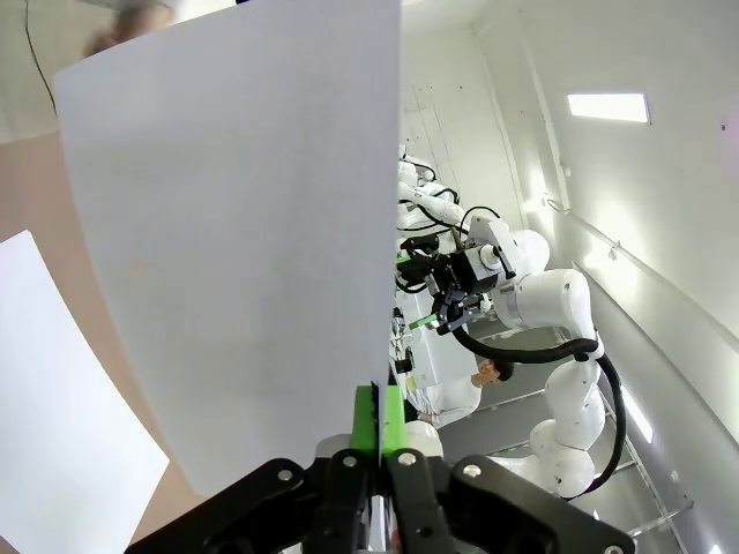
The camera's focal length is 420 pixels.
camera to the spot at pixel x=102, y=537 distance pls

about 0.28 metres

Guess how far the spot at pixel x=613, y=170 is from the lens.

about 2.92 metres

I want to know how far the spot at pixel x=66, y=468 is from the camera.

about 0.28 metres

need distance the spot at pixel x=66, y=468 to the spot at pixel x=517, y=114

about 4.97 metres

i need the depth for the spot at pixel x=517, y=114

about 4.33 metres

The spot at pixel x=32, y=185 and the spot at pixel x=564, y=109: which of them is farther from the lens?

the spot at pixel x=564, y=109

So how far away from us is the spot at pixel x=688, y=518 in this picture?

about 2.40 metres

